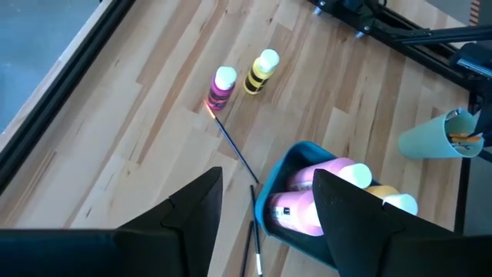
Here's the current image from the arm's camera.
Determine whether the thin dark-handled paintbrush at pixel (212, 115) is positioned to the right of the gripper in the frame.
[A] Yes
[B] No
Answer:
[B] No
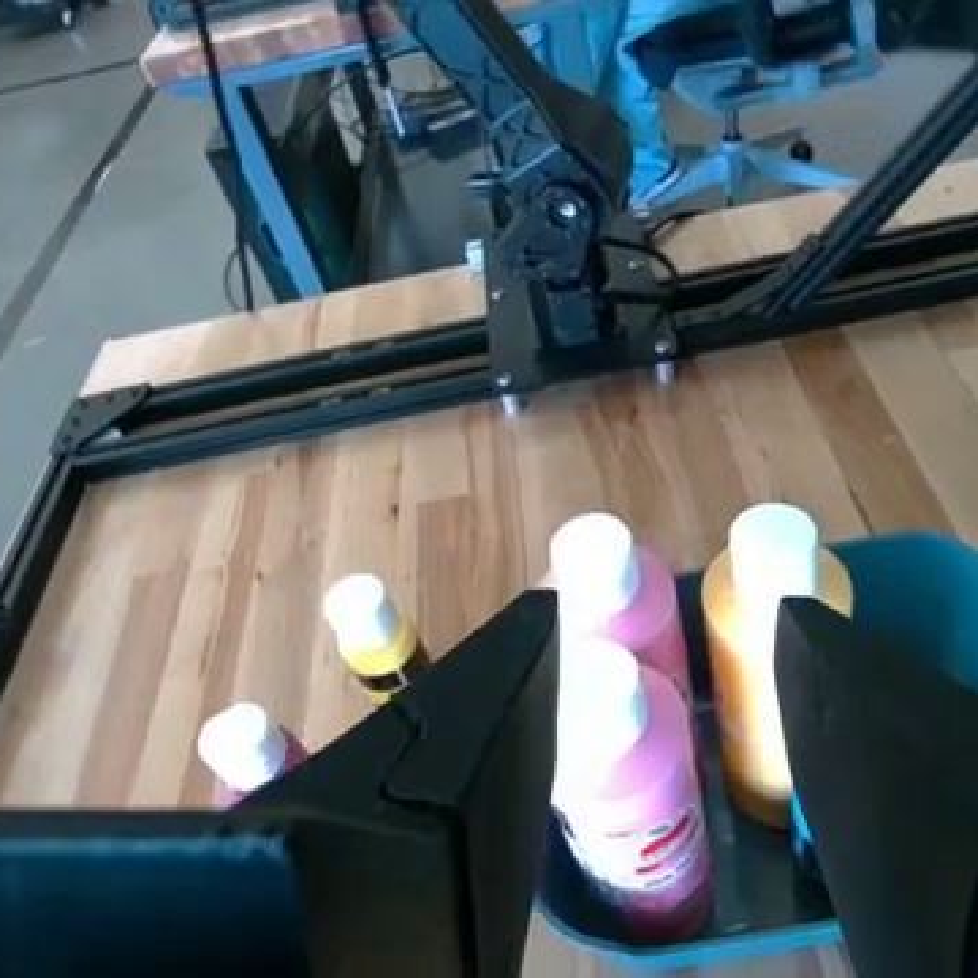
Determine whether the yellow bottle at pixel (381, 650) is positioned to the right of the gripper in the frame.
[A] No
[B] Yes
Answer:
[A] No
